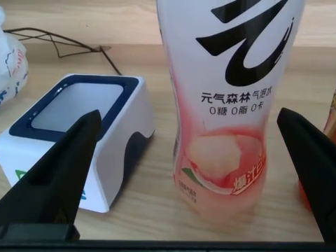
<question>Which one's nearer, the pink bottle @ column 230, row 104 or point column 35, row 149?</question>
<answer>The pink bottle @ column 230, row 104.</answer>
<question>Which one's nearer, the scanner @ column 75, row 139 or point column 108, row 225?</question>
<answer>The scanner @ column 75, row 139.</answer>
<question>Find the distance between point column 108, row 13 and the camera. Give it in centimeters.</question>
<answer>51.9 cm.</answer>
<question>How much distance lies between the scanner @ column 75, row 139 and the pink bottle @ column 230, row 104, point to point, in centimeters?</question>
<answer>6.8 cm.</answer>
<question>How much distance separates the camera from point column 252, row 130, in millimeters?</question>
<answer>116 mm.</answer>
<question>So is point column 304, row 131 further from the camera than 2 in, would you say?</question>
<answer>Yes.</answer>
